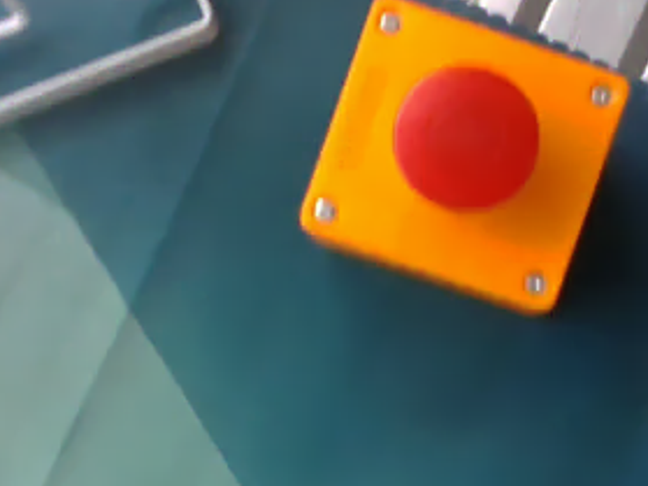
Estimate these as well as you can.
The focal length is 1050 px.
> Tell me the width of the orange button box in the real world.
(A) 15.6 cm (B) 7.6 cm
B
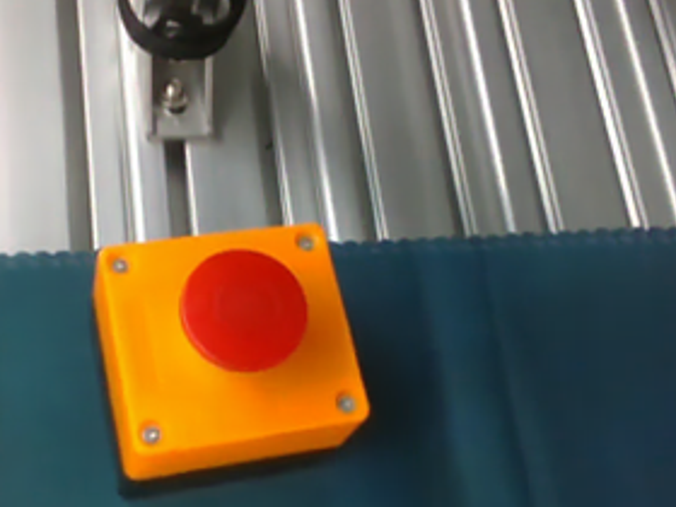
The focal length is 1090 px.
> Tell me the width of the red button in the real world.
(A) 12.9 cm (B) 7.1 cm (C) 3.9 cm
C
